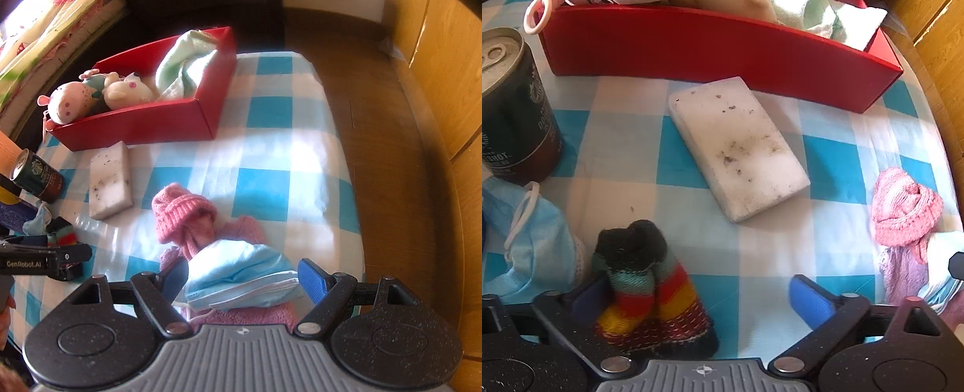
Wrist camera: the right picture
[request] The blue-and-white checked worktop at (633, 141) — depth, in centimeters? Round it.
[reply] 19cm
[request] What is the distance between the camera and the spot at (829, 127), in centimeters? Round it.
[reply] 24cm
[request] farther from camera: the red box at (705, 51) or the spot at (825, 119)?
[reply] the spot at (825, 119)
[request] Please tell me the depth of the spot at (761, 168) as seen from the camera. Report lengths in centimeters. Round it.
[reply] 19cm
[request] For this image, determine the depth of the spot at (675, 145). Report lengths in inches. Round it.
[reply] 8in
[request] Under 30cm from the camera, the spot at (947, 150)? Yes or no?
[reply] no
